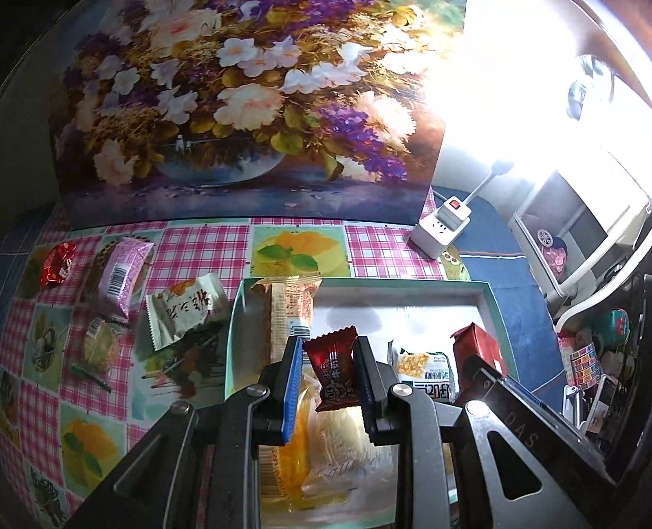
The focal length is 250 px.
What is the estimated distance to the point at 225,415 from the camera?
0.200ft

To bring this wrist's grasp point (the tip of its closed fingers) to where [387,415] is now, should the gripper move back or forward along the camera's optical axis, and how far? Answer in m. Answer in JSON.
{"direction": "back", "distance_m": 0.062}

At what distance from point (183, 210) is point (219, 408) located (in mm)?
302

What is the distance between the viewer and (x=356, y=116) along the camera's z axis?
239 mm

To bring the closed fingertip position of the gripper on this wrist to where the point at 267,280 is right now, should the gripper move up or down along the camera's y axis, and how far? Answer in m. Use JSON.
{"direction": "up", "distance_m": 0.034}

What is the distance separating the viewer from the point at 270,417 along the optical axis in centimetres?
6.7

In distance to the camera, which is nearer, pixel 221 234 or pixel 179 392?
pixel 179 392

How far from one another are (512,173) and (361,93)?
40.9cm

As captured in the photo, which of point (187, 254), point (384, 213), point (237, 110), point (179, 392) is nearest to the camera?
point (179, 392)

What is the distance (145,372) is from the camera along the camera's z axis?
188mm

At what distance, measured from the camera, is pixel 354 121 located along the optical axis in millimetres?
243

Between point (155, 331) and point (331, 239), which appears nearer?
point (155, 331)

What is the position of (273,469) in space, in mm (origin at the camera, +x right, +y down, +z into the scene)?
(-35, 128, 130)

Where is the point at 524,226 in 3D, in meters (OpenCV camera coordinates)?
(0.438, -0.116, 0.412)

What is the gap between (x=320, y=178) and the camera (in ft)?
0.945

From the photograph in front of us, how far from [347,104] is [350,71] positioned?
4.1cm

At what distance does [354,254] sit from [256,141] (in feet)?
0.589

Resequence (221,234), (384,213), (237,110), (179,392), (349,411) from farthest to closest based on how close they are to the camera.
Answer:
(384,213) > (221,234) > (237,110) > (179,392) > (349,411)

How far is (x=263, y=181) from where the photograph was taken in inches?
11.11

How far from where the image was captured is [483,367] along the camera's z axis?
134mm

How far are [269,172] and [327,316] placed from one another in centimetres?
18.1

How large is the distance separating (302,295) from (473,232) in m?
0.330

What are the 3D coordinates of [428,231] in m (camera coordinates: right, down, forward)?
(0.134, -0.062, 0.300)

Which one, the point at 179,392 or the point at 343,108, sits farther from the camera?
the point at 343,108

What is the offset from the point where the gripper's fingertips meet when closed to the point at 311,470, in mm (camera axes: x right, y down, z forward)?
(-9, 100, 8)

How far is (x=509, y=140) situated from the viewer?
33.4 centimetres

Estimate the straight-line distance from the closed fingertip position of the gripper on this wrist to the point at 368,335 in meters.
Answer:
0.122
